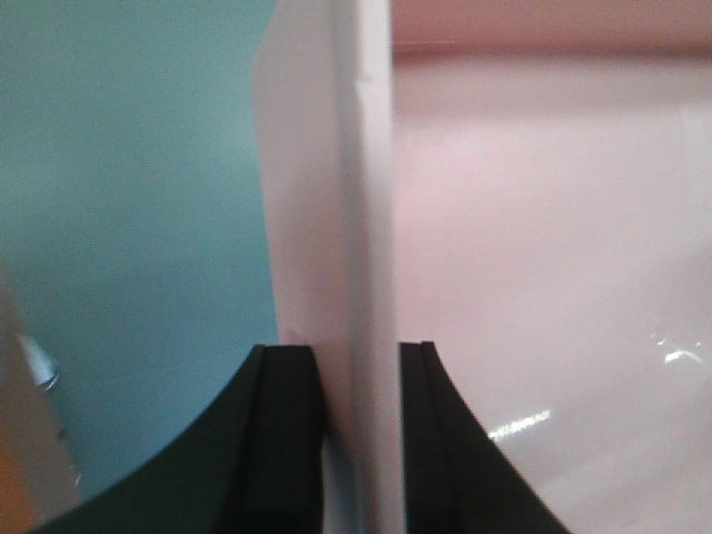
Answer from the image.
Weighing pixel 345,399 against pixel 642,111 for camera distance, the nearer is pixel 345,399.
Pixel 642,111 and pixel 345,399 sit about 7.2 inches from each other.
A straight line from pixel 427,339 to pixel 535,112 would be 3.4 inches long.
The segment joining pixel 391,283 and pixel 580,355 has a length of 5.8 inches.
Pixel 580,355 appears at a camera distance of 7.9 inches.
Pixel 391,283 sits 3.2 inches from the camera.
